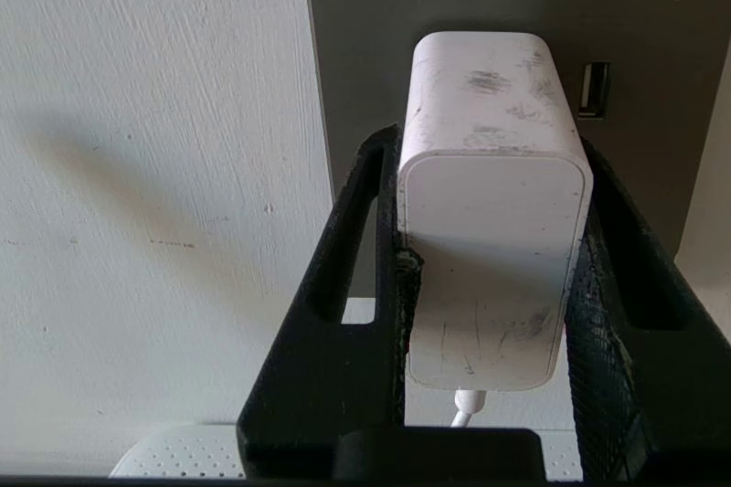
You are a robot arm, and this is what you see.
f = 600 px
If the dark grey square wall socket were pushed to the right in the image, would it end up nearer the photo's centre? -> no
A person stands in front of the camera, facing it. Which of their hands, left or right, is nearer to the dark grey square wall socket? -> left
